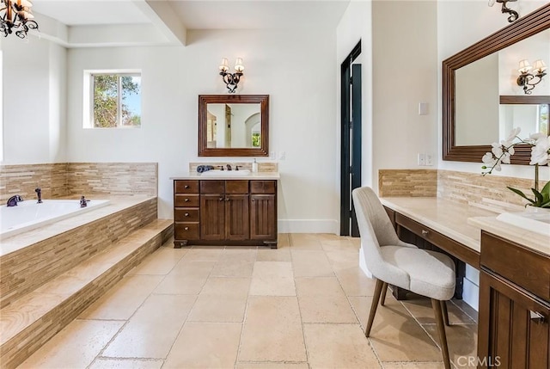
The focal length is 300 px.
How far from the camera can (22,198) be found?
3.65m

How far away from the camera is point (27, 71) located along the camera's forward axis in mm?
3756

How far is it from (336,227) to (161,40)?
358 centimetres

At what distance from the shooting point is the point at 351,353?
1727 mm

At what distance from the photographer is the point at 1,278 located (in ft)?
6.06

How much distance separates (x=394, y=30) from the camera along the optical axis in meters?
2.68

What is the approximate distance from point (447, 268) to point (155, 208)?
379 cm

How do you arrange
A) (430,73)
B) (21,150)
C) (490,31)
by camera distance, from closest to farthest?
(490,31) → (430,73) → (21,150)

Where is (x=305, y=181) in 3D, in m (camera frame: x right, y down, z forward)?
(0.45, -0.04, 4.38)

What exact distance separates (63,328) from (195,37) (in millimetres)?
3812

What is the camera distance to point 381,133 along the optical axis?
2715 millimetres

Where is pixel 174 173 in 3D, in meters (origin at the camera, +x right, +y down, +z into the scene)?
(-1.47, -0.16, 4.38)

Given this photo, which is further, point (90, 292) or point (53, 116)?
point (53, 116)

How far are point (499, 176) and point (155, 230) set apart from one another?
3.59 metres

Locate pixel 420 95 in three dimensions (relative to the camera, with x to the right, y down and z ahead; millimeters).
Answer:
(1330, -816, 2723)

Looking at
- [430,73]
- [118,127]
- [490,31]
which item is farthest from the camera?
[118,127]

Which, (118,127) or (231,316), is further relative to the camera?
(118,127)

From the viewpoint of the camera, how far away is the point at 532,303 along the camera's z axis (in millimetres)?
1034

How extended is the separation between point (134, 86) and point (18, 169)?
1827 mm

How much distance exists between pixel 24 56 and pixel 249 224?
349 cm

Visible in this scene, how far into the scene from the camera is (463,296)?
2375mm

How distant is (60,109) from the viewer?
4.26 meters

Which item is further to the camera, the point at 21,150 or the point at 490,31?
the point at 21,150
